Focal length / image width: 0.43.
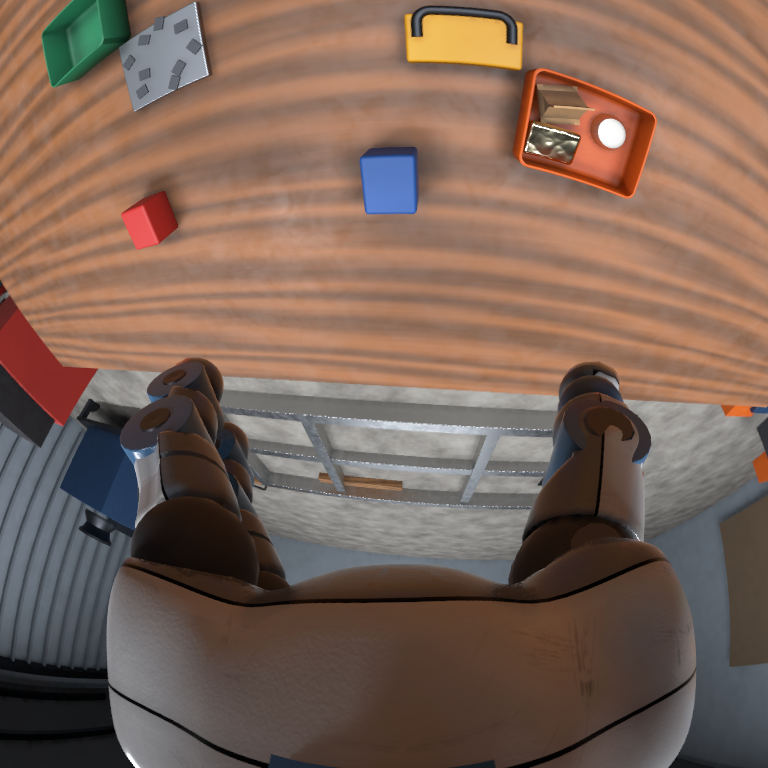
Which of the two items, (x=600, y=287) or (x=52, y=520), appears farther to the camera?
(x=52, y=520)

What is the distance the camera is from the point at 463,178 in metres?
0.284

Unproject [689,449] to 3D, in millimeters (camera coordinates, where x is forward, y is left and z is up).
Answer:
(2113, -2908, -623)

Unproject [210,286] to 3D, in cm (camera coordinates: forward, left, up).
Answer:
(43.4, 26.3, 14.8)

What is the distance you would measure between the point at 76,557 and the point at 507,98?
7261 millimetres

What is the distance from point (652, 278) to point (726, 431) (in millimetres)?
3266

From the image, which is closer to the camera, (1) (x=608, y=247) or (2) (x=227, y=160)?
(2) (x=227, y=160)

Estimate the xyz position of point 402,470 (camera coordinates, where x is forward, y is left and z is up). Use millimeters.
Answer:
(2646, -153, -716)

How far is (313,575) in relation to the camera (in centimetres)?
649.3

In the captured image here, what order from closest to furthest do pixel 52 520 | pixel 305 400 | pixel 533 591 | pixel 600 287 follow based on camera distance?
1. pixel 533 591
2. pixel 600 287
3. pixel 305 400
4. pixel 52 520

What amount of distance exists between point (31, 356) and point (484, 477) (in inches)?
137.76

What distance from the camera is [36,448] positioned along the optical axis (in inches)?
114.02

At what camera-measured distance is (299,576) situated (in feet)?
21.254

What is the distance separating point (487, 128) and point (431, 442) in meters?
2.294

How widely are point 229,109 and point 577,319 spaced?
50.5 centimetres

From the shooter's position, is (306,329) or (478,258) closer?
(478,258)

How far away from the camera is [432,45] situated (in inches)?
6.56

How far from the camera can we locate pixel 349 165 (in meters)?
0.288

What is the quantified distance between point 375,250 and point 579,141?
26.0 centimetres

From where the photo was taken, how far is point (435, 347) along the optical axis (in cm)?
48.1

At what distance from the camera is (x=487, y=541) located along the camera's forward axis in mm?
4886

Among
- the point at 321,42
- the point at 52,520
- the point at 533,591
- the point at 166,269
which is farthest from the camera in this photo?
the point at 52,520

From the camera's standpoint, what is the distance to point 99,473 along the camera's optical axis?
2.411 m
